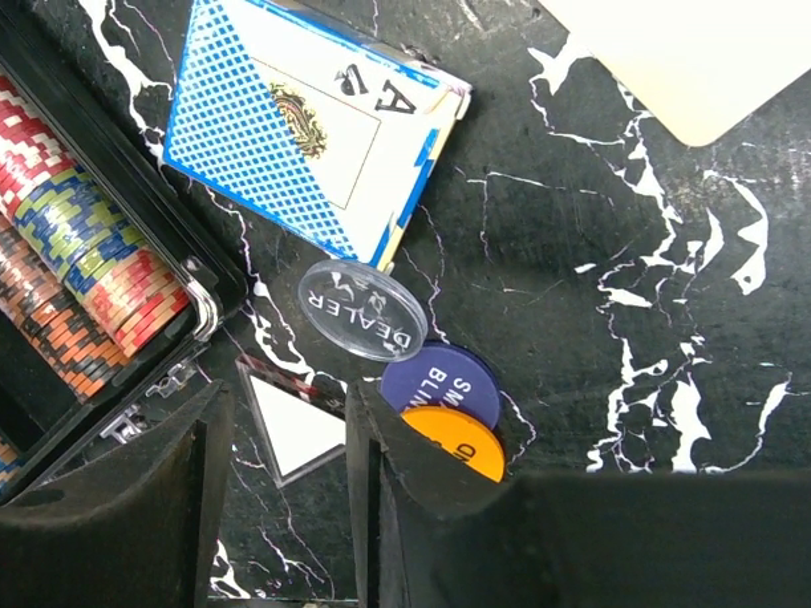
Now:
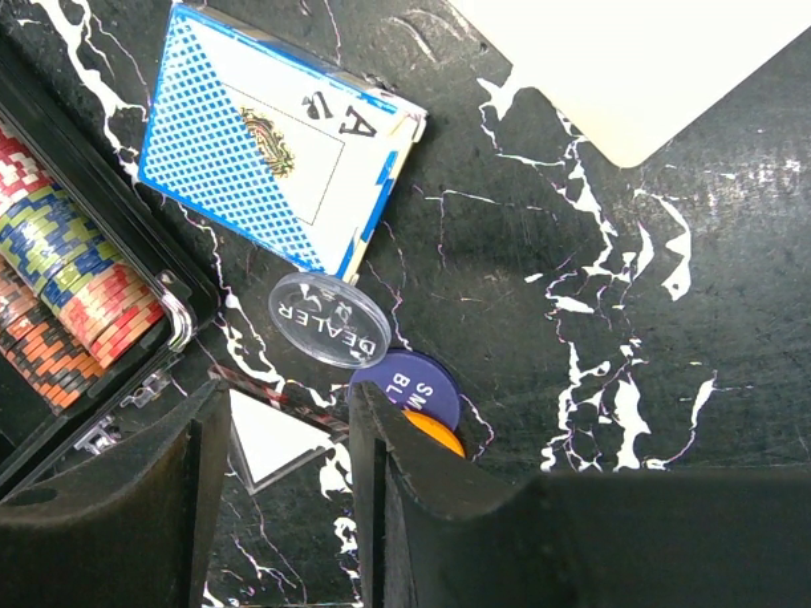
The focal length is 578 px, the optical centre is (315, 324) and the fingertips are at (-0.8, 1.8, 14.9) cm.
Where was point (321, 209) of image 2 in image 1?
[355, 192]
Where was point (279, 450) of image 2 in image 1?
[308, 443]
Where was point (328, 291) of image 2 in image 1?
[361, 280]
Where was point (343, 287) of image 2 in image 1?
[376, 276]
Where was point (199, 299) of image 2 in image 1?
[226, 287]
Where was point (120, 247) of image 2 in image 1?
[144, 232]
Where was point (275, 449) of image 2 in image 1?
[304, 442]
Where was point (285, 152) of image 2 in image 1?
[317, 131]
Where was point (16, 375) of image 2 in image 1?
[42, 361]
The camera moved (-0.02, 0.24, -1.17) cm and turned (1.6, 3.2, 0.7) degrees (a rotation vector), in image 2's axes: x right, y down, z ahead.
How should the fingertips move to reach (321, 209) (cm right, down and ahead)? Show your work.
In image 1: (355, 192)
Lens distortion: small
Corrected for the turn = (355, 192) rotated by (-1.6, -3.2, -0.7) degrees = (321, 209)
Parallax in x = 321 - 321 = 0 px, too small to triangulate
Estimated depth: about 19.8 cm
Right of the camera = (x - centre x) * depth / focal length = (321 - 315) * 19.8 / 578 = 0.2 cm
Down from the camera = (y - centre y) * depth / focal length = (209 - 324) * 19.8 / 578 = -3.9 cm
From the fingertips = (right, down, depth) - fingertips = (0.2, -3.9, 19.8) - (-0.8, 1.8, 14.9) = (1.0, -5.7, 4.9) cm
Would closing now pinch that exact spot? no
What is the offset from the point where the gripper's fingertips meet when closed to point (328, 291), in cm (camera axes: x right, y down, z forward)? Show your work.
In image 1: (361, 280)
Lens distortion: small
Corrected for the turn = (361, 280) rotated by (-1.6, -3.2, -0.7) degrees = (328, 296)
Parallax in y = 296 - 291 = 5 px, too small to triangulate
Estimated depth: about 21.2 cm
Right of the camera = (x - centre x) * depth / focal length = (328 - 315) * 21.2 / 578 = 0.5 cm
Down from the camera = (y - centre y) * depth / focal length = (291 - 324) * 21.2 / 578 = -1.2 cm
From the fingertips = (right, down, depth) - fingertips = (0.5, -1.2, 21.2) - (-0.8, 1.8, 14.9) = (1.3, -3.0, 6.3) cm
Would closing now pinch that exact spot? no
